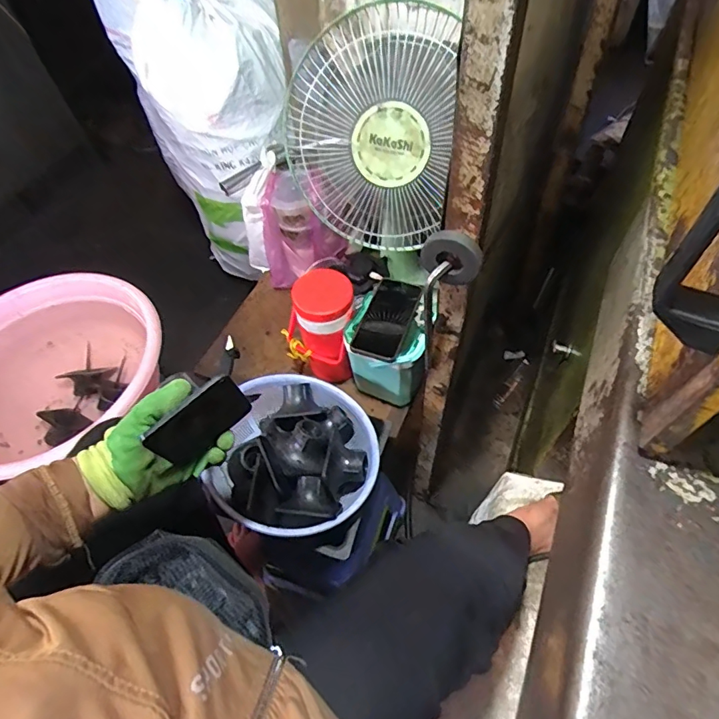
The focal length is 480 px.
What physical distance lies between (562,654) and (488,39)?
47.0 centimetres

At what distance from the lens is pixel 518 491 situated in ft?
2.88

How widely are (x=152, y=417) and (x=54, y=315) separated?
0.78 m

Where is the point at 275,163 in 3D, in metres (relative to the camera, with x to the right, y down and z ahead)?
(-0.175, -0.408, 1.001)

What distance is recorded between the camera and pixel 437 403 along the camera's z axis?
0.82 m

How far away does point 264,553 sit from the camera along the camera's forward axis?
979 millimetres

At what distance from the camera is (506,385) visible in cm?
136.5

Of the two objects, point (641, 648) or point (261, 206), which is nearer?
point (641, 648)

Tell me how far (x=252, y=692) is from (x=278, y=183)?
907 millimetres

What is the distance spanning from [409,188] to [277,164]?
380 mm

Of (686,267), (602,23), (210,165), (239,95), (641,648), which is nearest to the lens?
(686,267)

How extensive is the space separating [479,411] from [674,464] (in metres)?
1.00

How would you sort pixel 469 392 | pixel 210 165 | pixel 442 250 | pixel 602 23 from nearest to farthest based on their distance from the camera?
pixel 442 250
pixel 602 23
pixel 210 165
pixel 469 392

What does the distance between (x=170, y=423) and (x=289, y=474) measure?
0.32 m

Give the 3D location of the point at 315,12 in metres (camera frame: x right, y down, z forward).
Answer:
(-0.093, -0.727, 1.010)

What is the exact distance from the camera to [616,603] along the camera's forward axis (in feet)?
1.15

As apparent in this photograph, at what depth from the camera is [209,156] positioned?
117.7 centimetres

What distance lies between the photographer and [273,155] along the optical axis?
1019 millimetres

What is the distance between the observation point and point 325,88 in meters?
0.70

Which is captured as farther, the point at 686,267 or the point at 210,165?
the point at 210,165

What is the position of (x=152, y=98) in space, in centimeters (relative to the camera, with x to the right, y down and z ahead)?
(-50.5, -63.8, 117.5)

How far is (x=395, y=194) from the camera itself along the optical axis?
29.39 inches

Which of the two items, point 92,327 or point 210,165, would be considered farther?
point 210,165
